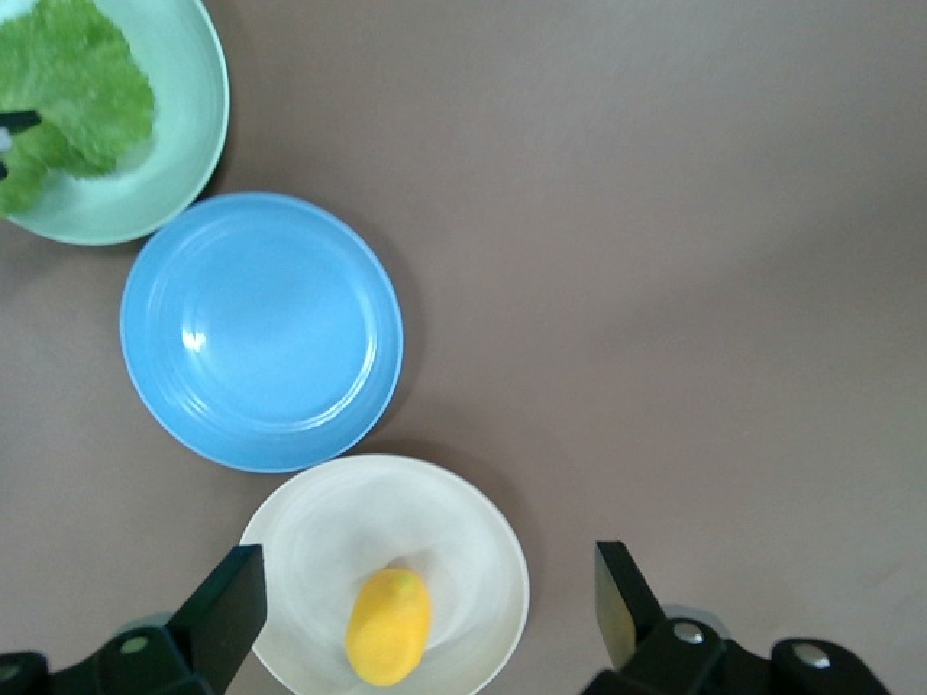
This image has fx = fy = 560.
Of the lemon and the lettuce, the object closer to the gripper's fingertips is the lemon.
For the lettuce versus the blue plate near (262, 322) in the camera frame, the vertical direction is up.
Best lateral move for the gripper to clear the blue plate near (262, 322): right.
